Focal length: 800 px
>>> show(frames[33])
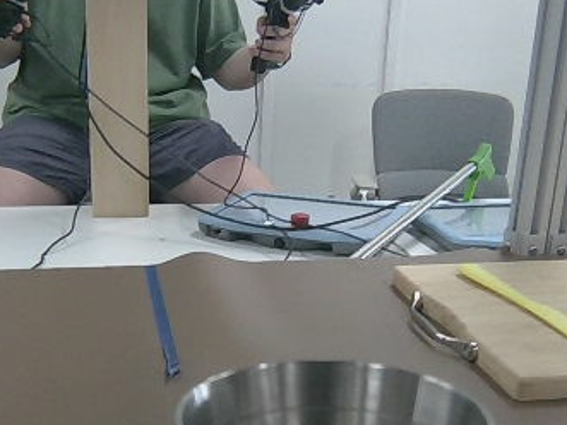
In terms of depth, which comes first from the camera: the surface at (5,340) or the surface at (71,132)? the surface at (5,340)
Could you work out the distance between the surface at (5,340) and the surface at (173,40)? 4.2 ft
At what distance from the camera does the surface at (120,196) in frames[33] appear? 4.3 ft
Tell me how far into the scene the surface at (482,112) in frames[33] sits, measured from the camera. 8.1 ft
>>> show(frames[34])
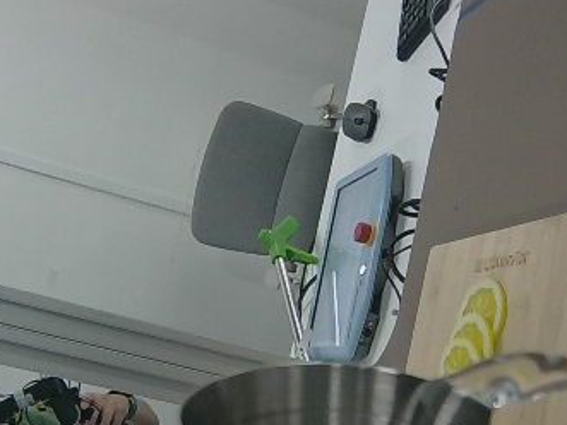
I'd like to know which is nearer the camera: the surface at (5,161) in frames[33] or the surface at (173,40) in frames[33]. the surface at (5,161) in frames[33]
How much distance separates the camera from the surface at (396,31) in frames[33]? 8.9 ft
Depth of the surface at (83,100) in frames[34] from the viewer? 8.6 ft
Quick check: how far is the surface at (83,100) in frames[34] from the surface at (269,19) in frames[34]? 2.3 ft
